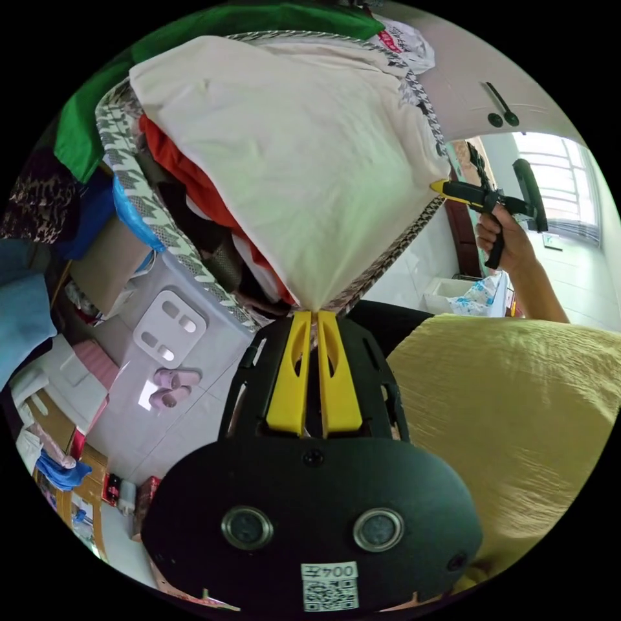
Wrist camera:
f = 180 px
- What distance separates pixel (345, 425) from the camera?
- 2.4 inches.
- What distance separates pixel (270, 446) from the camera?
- 1.9 inches.
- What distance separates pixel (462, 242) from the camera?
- 81.8 inches.
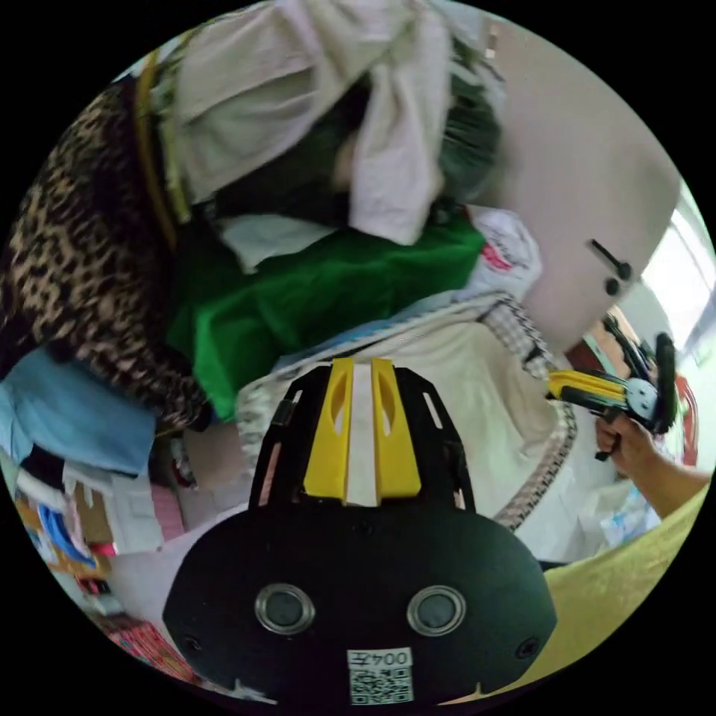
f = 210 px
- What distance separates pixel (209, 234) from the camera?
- 11.0 inches.
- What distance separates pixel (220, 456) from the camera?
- 31.6 inches.
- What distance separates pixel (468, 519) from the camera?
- 1.8 inches.
